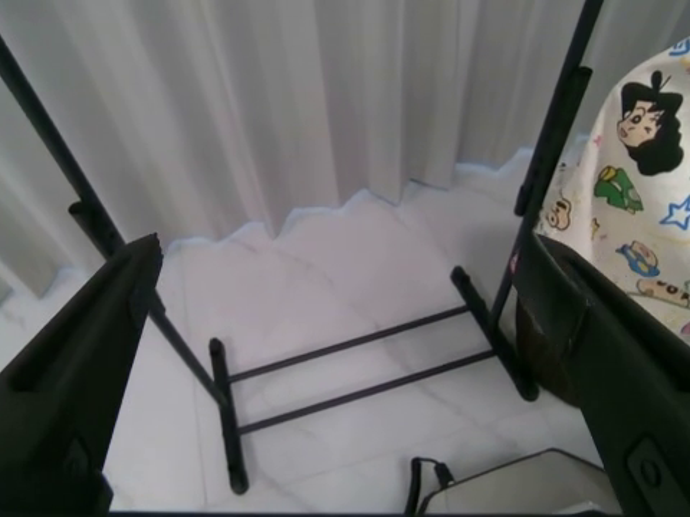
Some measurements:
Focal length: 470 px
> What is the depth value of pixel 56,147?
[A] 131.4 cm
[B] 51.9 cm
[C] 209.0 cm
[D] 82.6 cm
B
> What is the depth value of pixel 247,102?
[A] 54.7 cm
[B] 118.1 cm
B
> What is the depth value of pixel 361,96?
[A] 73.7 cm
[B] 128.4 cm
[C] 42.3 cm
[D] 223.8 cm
B
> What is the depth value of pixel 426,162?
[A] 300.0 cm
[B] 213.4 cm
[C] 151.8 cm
C
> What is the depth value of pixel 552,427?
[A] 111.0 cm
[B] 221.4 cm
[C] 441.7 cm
A
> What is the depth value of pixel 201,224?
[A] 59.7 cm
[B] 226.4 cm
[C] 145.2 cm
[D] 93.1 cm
C
